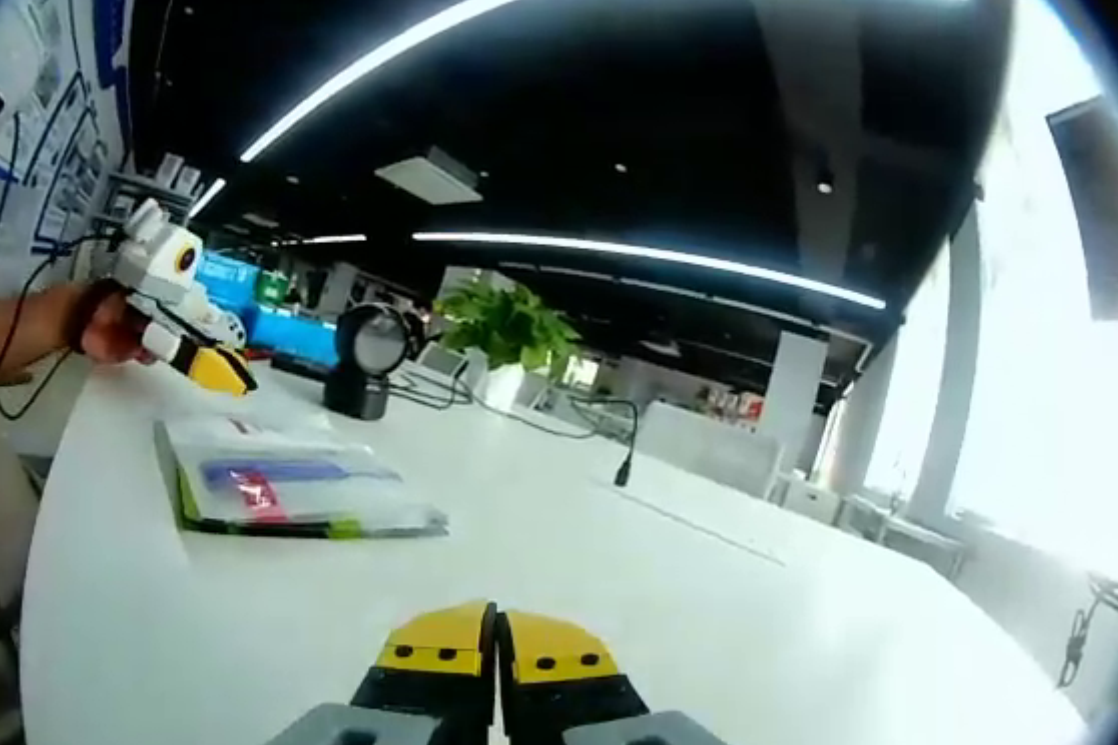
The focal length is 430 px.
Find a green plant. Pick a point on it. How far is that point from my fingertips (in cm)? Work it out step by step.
Where the fingertips would meet: at (549, 575), depth ~ 12.8 cm
Green plant: at (505, 329), depth ~ 98.2 cm
Ahead = object depth - fingertip depth = 98.2 - 12.8 = 85.4 cm
Right of the fingertips ~ -2.9 cm
Down from the fingertips ~ -22.6 cm
Straight-line distance = sqrt(ahead**2 + right**2 + down**2) = sqrt(85.4**2 + (-2.9)**2 + (-22.6)**2) = 88.4 cm
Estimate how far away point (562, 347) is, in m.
1.01
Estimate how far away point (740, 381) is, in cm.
478.7
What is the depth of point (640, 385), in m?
5.10
